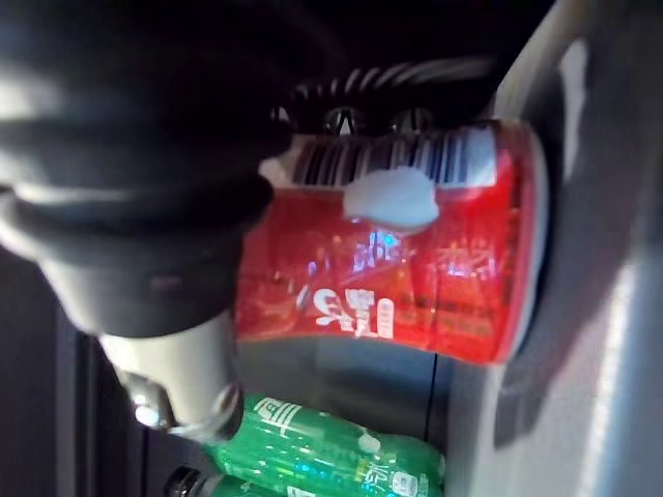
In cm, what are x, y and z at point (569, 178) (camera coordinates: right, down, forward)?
(4.7, -1.6, 6.0)

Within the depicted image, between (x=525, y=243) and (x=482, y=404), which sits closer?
(x=525, y=243)

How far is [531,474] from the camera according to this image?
0.232 feet

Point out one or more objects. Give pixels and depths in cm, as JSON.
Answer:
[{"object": "red can", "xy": [414, 281], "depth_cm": 7.6}, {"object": "grey shelf", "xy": [611, 312], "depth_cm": 4.6}]

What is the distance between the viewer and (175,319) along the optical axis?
0.211ft

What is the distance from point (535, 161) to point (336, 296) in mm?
54

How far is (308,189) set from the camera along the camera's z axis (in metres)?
0.081

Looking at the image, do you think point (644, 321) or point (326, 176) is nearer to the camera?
point (644, 321)

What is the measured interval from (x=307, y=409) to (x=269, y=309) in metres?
0.189

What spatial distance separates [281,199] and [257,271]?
20 millimetres

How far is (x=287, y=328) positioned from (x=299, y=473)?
0.183 m

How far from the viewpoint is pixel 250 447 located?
0.233m

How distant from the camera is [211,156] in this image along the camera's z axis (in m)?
0.051

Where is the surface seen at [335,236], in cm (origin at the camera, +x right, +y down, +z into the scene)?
(0.3, -0.6, 7.8)

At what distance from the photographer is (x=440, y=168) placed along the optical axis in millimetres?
74

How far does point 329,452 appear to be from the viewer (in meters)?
0.213

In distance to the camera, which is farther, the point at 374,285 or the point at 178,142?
the point at 374,285

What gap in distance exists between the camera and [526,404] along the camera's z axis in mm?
77
